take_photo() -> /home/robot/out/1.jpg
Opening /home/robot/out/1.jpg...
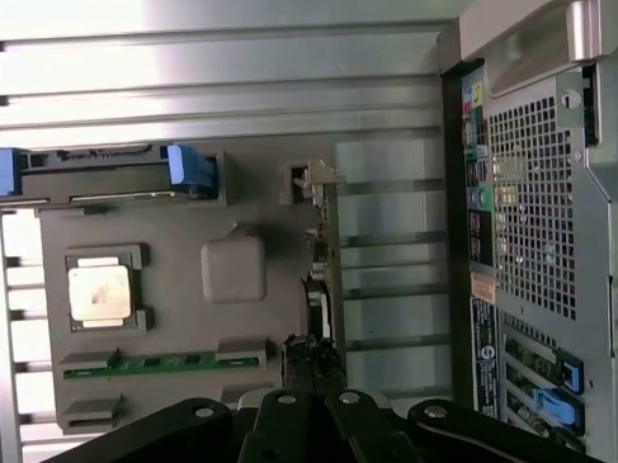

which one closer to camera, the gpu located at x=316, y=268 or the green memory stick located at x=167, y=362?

Going with the gpu.

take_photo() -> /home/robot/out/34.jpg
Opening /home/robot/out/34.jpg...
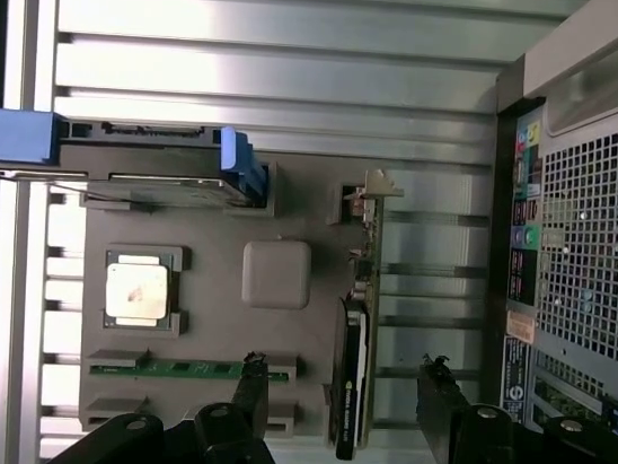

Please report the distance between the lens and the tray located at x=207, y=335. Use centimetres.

It's roughly 32.9 cm from the lens.

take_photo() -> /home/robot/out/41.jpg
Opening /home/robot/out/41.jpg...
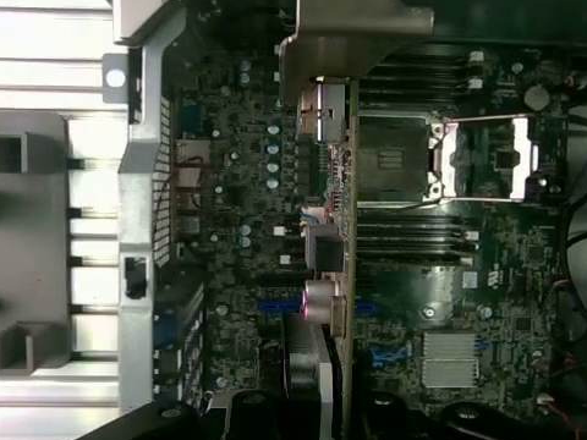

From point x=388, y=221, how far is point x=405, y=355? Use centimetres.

The distance is about 10.8 cm.

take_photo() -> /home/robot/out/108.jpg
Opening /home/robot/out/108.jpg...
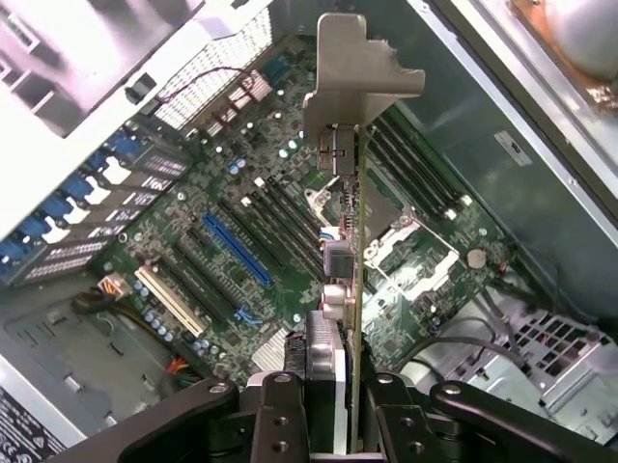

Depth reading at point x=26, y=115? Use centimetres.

Point x=26, y=115 sits about 37.6 cm away.

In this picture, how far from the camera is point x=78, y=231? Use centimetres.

28.6 cm or so.

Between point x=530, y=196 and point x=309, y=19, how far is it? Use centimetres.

Roughly 21.3 cm in a straight line.

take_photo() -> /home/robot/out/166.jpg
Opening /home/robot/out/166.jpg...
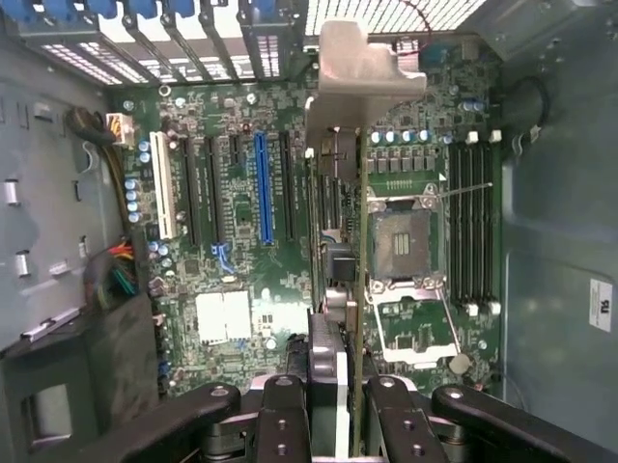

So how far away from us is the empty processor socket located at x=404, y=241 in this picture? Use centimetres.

Approximately 33.2 cm.

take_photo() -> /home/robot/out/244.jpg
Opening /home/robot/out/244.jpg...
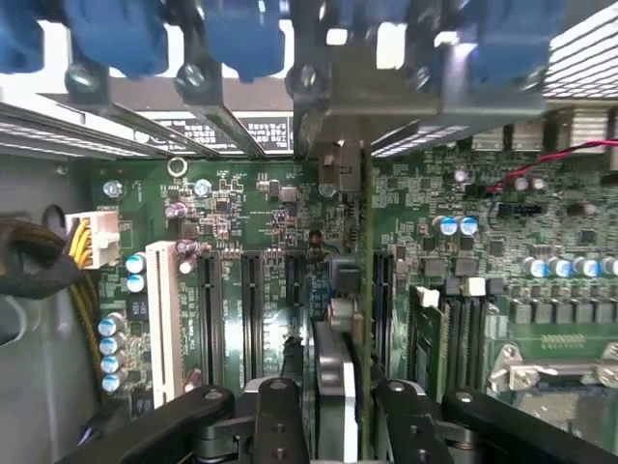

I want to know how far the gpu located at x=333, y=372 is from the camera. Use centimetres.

Roughly 11.7 cm.

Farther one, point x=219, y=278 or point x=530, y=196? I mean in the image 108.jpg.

I think point x=219, y=278.

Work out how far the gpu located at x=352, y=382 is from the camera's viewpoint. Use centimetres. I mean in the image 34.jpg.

Depth: 25.4 cm.

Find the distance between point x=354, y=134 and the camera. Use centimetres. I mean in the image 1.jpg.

37.5 cm.

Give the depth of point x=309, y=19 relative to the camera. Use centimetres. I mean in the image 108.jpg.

28.7 cm.

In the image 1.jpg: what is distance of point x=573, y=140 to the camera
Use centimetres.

The depth is 23.7 cm.

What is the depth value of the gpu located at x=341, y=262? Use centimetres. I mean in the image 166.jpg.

13.1 cm, roughly.

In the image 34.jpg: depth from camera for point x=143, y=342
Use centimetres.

Looks like 32.6 cm.

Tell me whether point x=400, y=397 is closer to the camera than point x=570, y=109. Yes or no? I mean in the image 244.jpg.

yes

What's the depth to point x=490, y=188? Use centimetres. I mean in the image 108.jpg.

The depth is 33.6 cm.

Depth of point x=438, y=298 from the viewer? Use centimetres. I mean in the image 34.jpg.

Its depth is about 33.7 cm.

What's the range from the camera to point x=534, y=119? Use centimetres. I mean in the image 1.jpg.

Looks like 27.4 cm.

